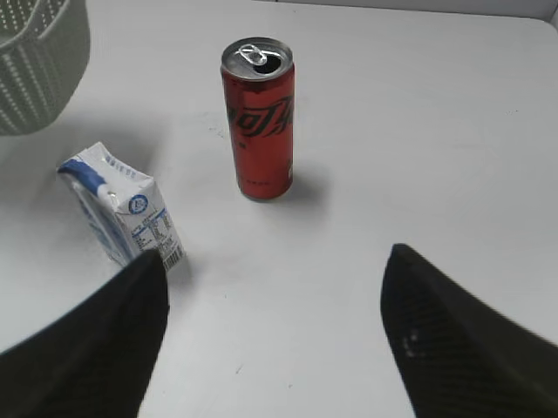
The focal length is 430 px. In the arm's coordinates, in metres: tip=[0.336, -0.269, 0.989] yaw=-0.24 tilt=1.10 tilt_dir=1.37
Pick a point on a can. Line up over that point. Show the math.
Can: pixel (256, 64)
Where the gripper would land: below the picture
Offset right in the picture: about -0.015 m
Offset up in the picture: about 0.205 m
Picture right, in the arm's axes = (cos(yaw), sin(yaw)) = (cos(-0.24), sin(-0.24)) = (0.971, -0.238)
Picture up, in the arm's axes = (-sin(yaw), cos(yaw)) = (0.238, 0.971)
Move = offset right * picture right + offset up * picture up = -0.015 * (0.971, -0.238) + 0.205 * (0.238, 0.971) = (0.034, 0.203) m
Target = tip + move = (0.336, -0.269) + (0.034, 0.203) = (0.370, -0.066) m
Distance to move = sqrt(0.034^2 + 0.203^2) = 0.206 m
Lined up before moving (within 0.02 m)? 0.206 >= 0.02, so no
